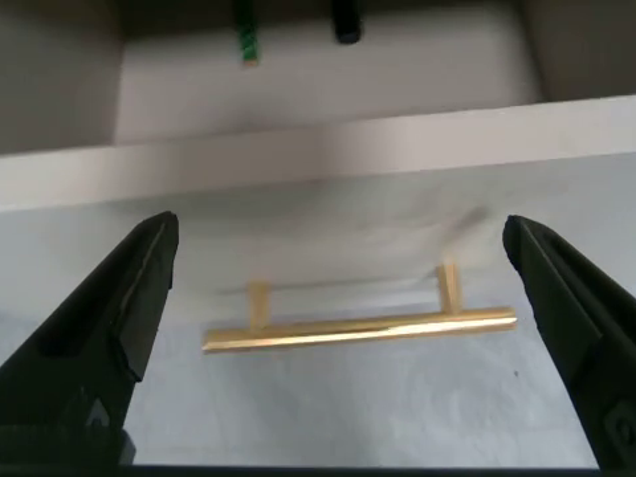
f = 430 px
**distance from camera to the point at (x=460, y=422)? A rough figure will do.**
592 mm

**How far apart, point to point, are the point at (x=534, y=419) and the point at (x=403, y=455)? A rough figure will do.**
187 mm

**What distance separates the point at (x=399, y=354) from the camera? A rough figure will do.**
628 mm

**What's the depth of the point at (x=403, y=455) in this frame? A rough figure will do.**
582 mm

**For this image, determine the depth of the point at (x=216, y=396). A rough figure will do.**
629 mm

